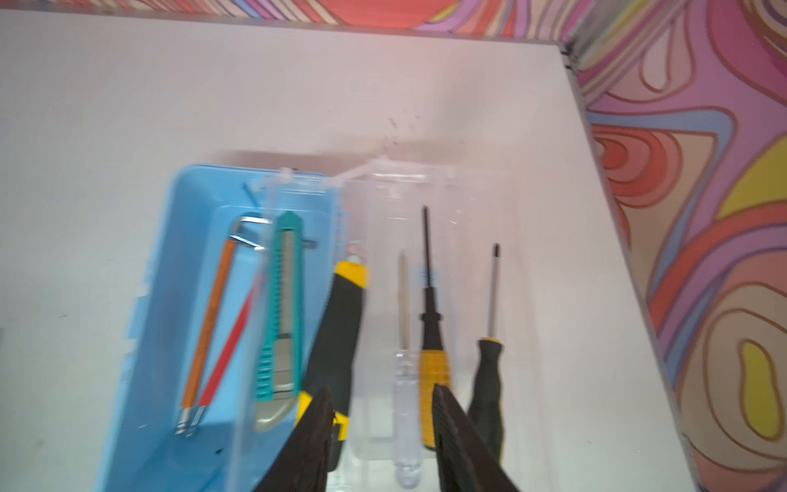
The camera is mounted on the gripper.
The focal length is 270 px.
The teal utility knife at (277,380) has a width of 2.8 cm.
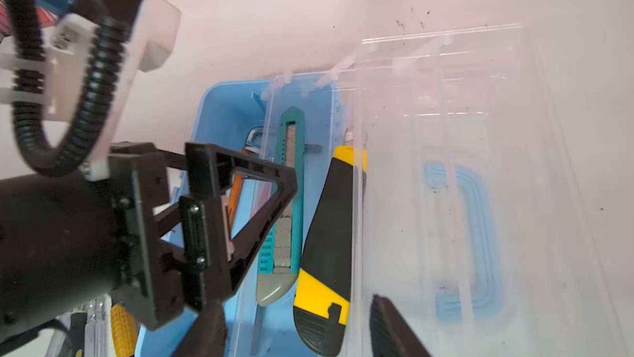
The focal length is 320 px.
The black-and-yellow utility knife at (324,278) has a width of 3.6 cm.
